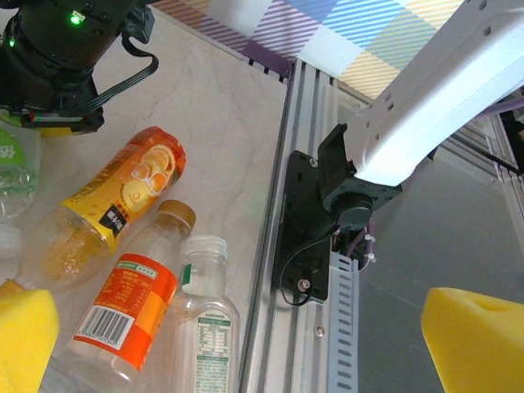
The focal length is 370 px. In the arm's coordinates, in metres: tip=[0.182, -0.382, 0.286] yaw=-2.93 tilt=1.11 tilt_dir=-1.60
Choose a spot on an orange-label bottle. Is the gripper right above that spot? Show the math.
Orange-label bottle: pixel (121, 323)
Where the gripper would land: (108, 381)
Gap right in the image ≈ 0.001 m
Gap up in the image ≈ 0.037 m
Image right, in the arm's axes = (cos(yaw), sin(yaw)) = (cos(-2.93), sin(-2.93)) = (-0.978, -0.210)
Image up, in the arm's axes = (-sin(yaw), cos(yaw)) = (0.210, -0.978)
Move = gap right * image right + gap up * image up = 0.001 * (-0.978, -0.210) + 0.037 * (0.210, -0.978) = (0.007, -0.036) m
Target = tip + move = (0.182, -0.382) + (0.007, -0.036) = (0.189, -0.418) m
Length of the move = sqrt(0.007^2 + (-0.036)^2) = 0.037 m
Lined up (within 0.02 m)? 0.037 >= 0.02, so no
